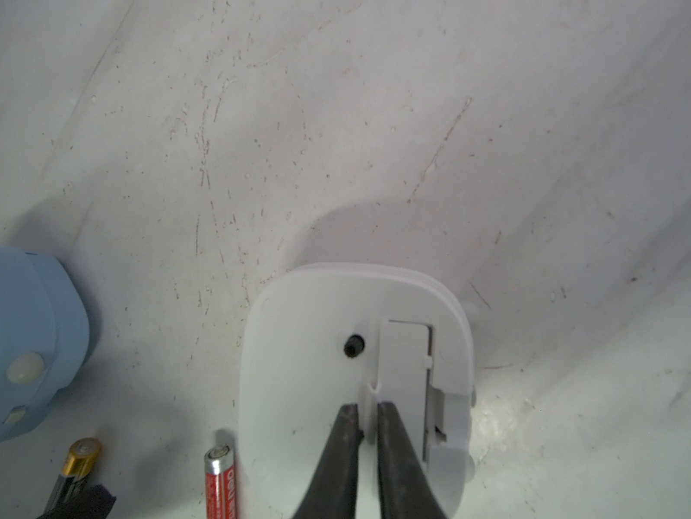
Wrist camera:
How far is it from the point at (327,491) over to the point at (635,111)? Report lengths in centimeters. 17.2 centimeters
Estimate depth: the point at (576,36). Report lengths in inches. 4.7 inches
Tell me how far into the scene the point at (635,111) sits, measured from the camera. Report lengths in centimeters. 11.4 centimeters
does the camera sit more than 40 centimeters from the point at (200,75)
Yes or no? no
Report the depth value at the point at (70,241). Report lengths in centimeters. 20.0 centimeters
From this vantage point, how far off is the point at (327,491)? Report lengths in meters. 0.062 meters
